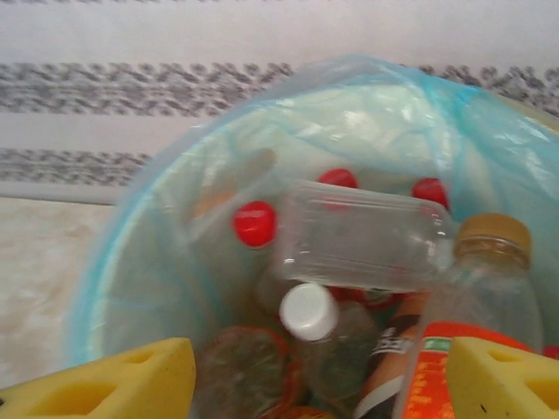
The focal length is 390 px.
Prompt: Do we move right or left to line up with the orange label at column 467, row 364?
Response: right

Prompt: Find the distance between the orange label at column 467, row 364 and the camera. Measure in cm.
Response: 8.2

